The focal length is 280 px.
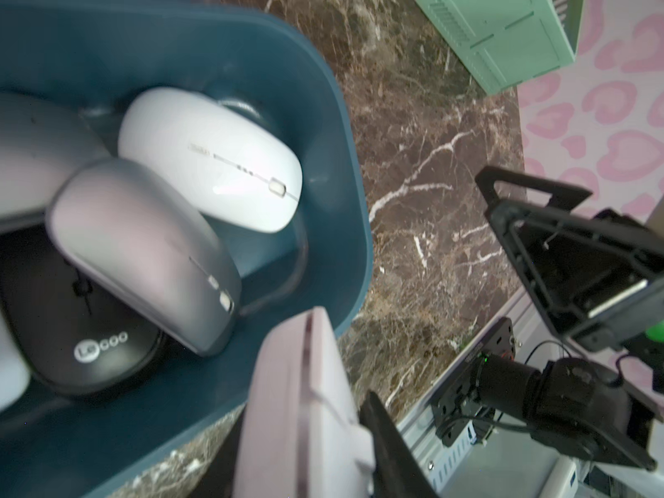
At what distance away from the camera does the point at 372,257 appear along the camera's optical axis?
178 millimetres

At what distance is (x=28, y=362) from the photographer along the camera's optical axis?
0.363ft

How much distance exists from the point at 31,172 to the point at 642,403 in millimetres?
467

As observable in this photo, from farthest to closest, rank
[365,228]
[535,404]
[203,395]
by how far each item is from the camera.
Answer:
[535,404] > [365,228] > [203,395]

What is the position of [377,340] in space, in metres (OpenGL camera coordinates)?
(0.044, -0.086, -0.282)

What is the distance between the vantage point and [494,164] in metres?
0.41

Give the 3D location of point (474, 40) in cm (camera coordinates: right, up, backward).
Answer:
(15.0, 20.8, -30.8)

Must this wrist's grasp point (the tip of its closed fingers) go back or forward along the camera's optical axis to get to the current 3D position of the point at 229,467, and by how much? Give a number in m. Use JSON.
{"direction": "back", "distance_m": 0.037}

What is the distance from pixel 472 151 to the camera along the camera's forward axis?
37.3cm

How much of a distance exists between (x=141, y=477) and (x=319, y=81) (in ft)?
0.80

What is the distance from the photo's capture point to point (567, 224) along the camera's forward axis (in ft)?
0.54

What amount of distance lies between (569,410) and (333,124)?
33.4 cm

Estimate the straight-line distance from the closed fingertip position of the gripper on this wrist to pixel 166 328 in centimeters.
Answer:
8.0

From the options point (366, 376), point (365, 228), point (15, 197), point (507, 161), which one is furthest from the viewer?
point (507, 161)

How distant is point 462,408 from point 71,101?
0.44 meters

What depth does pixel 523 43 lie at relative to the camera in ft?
0.98

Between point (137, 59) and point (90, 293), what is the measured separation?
0.341 ft

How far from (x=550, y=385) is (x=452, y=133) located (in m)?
0.28

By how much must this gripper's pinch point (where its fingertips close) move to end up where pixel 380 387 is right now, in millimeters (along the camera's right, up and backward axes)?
(54, -82, -193)

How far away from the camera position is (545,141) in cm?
51.6

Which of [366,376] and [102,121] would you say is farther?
[366,376]

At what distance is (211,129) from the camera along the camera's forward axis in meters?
0.15

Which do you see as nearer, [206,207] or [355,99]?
[206,207]

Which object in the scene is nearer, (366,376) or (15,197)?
(15,197)

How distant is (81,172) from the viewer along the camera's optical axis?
4.17 inches

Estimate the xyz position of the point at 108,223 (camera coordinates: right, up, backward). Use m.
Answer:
(-0.092, 0.010, -0.108)

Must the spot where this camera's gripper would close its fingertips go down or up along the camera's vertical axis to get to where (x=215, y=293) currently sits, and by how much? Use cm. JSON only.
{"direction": "up", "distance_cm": 2.7}
